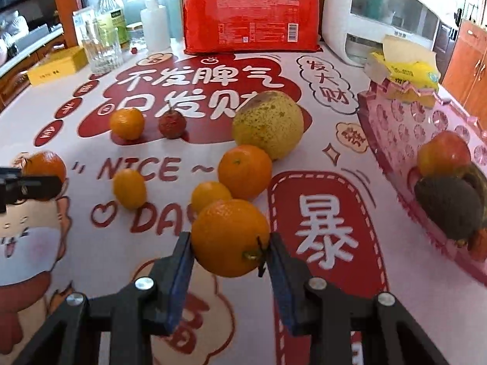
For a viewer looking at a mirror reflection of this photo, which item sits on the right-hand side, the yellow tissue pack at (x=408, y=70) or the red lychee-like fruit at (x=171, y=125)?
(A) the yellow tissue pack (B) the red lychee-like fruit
(B)
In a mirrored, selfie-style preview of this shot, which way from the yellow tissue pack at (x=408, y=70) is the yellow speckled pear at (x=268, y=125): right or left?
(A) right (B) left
(A)
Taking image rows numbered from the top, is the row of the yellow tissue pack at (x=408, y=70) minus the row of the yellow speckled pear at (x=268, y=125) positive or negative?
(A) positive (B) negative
(B)
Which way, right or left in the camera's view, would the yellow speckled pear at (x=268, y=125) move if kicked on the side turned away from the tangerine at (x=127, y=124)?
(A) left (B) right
(A)
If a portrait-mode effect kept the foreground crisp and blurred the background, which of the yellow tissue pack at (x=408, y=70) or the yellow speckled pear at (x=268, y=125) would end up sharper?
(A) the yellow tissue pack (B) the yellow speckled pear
(B)
